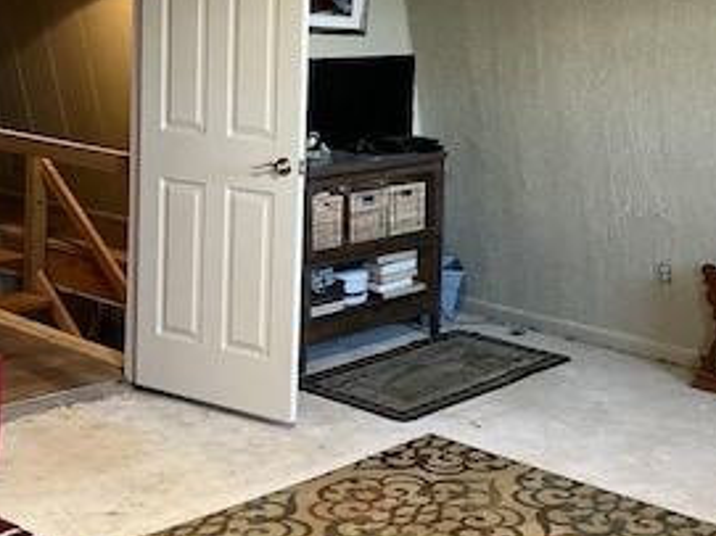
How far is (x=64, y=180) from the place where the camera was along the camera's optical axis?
6914mm

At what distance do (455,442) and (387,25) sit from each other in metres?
2.36

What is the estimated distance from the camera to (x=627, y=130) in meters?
5.46

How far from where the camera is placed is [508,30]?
5.75m

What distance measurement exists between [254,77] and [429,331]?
1819mm

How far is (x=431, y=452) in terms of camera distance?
14.4 ft

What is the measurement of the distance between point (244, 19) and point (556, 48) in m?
1.71

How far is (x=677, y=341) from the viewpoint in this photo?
5479 millimetres

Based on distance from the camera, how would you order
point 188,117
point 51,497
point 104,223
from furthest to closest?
point 104,223 → point 188,117 → point 51,497

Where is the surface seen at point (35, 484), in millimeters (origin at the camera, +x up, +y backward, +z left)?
(-673, -4015, 1010)

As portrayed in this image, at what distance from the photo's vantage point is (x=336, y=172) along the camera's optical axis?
206 inches

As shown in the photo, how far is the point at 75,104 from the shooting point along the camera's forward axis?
736 cm

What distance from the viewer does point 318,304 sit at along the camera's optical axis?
5333 mm

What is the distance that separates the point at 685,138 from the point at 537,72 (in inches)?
31.2

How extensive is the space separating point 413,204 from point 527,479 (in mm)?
1839

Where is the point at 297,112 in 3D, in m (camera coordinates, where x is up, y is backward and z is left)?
(0.56, -4.42, 0.22)

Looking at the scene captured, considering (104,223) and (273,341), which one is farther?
(104,223)

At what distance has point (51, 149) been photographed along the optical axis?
6.06m

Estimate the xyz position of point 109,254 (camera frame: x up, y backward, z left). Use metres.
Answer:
(0.07, -6.31, 1.25)

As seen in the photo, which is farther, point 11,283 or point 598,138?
point 11,283

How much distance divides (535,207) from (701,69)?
1.10m

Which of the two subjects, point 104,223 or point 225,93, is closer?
point 225,93

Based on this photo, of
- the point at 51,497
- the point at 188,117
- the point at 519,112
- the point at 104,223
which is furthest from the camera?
the point at 104,223
